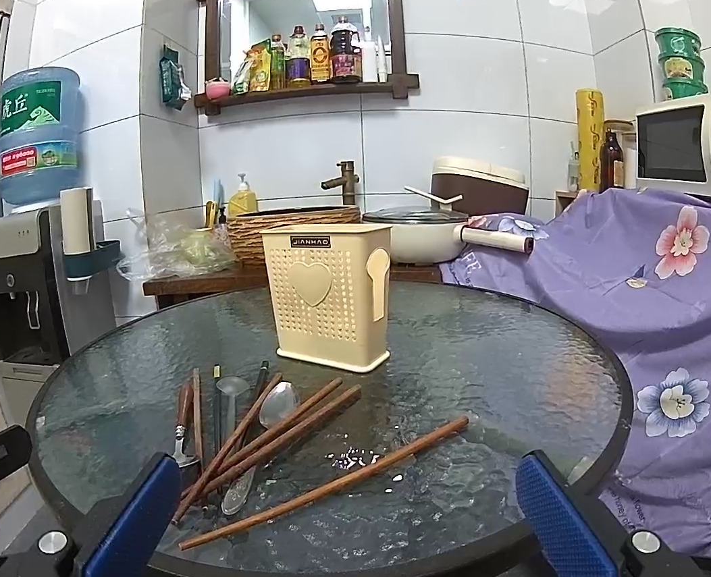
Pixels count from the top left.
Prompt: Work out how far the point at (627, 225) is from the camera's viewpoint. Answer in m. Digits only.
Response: 0.879

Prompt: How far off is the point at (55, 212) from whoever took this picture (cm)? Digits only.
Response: 84.2

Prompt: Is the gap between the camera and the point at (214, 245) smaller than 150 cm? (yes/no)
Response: Yes

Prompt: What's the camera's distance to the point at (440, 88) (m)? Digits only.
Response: 1.315

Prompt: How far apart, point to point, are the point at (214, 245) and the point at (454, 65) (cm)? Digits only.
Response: 101.1

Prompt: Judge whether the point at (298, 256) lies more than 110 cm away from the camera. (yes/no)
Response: No

